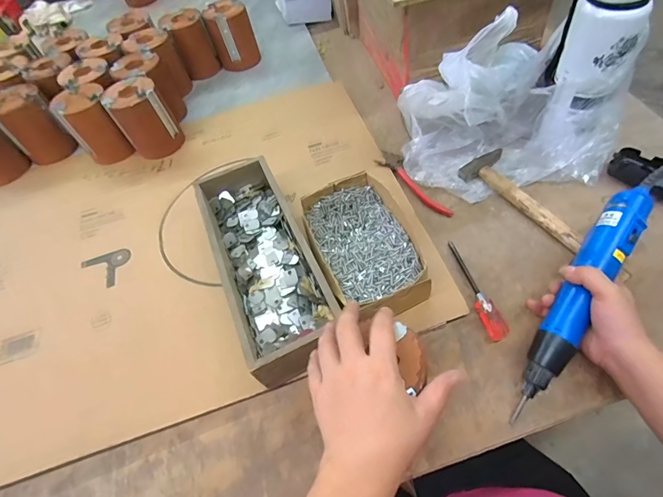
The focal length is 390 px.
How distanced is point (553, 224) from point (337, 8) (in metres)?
0.648

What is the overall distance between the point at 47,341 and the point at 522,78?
0.690 meters

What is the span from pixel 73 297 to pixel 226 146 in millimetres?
306

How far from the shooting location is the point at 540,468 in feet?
1.468

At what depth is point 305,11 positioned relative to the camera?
2.763 ft

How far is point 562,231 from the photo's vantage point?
44.7 centimetres

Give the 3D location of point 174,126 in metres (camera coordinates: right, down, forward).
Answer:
(-0.249, -0.197, 0.650)

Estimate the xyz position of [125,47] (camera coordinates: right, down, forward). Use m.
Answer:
(-0.343, -0.340, 0.690)

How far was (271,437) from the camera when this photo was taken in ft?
1.291

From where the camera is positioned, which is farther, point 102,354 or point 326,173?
point 326,173

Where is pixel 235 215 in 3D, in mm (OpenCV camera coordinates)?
(-123, -44, 526)

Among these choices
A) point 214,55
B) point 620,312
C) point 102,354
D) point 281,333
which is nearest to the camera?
point 620,312

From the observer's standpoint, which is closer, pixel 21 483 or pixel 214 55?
pixel 21 483

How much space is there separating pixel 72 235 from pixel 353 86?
50.6 centimetres

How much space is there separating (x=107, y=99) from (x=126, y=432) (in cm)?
46.1

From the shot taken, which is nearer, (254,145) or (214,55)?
(254,145)

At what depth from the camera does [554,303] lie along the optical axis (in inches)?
14.95

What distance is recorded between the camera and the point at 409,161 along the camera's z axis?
21.06 inches

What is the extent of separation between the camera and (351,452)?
0.253 metres

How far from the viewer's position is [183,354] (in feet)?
1.489

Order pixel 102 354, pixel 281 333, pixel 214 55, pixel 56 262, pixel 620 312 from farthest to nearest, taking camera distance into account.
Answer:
pixel 214 55
pixel 56 262
pixel 102 354
pixel 281 333
pixel 620 312

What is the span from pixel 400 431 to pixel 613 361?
0.736 feet

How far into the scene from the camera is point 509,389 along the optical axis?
37.8 cm
